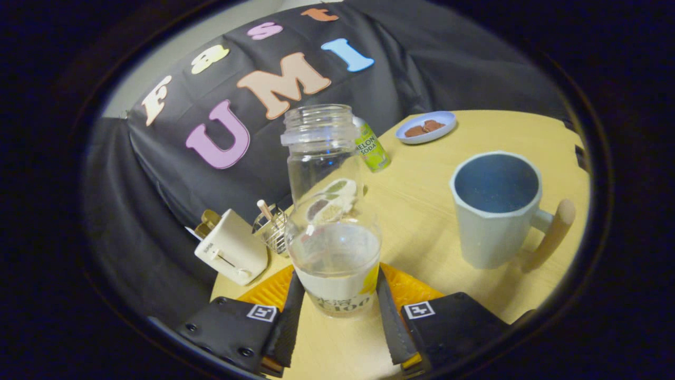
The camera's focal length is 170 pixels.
Depth comparison of the bottle near (322, 132) and the blue plate near (444, 116): the farther is the blue plate.
The estimated width of the bottle near (322, 132) is 0.037 m.
Seen from the camera, the cup near (334, 236) lies at a depth of 0.089 m.
In the real scene, the bottle near (322, 132) and the blue plate near (444, 116) are separated by 0.572 m, point to point.
